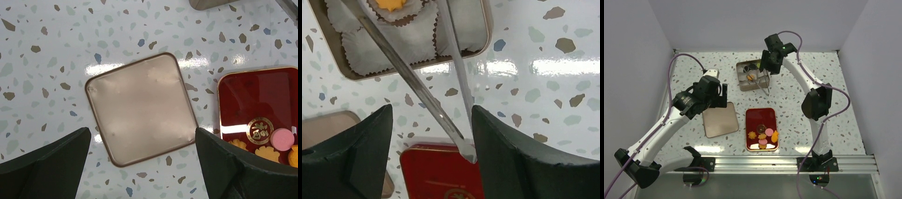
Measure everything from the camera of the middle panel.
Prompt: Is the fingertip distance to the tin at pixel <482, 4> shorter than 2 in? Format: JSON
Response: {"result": false}

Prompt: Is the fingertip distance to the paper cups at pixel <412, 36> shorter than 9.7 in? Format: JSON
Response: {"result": true}

